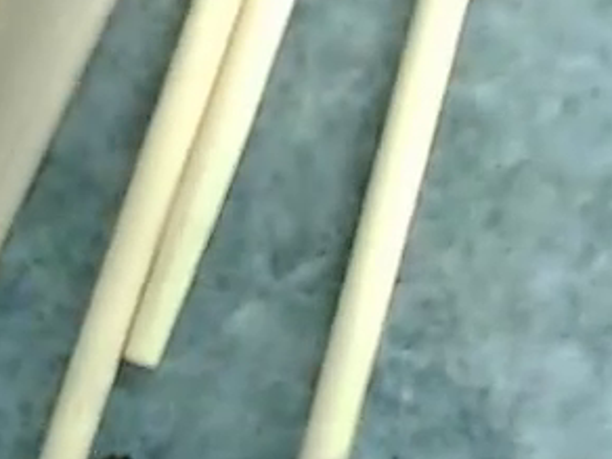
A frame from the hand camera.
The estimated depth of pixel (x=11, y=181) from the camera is 12.5 centimeters.
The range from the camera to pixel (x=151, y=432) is 12.5 centimeters.
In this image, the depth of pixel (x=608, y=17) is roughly 12.7 centimeters.
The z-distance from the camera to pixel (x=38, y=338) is 12.6 centimeters.
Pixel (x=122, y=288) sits 12.4 centimeters from the camera.
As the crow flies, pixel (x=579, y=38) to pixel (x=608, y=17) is 0.4 centimeters.
